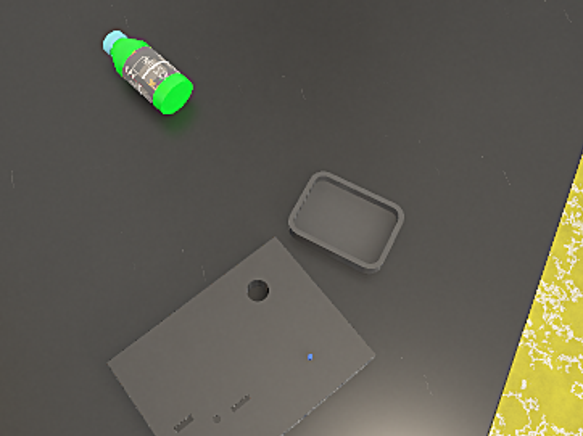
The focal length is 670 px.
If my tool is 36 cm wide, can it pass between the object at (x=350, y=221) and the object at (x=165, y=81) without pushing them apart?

No.

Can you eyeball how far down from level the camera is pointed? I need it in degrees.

68

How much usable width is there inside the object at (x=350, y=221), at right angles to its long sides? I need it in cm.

7

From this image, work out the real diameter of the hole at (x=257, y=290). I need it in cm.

2

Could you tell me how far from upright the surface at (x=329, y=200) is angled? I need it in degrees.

90

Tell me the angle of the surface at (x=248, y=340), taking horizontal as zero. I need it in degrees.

0

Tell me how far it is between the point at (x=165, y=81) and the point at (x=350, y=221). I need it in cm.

26

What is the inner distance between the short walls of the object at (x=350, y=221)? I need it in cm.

10

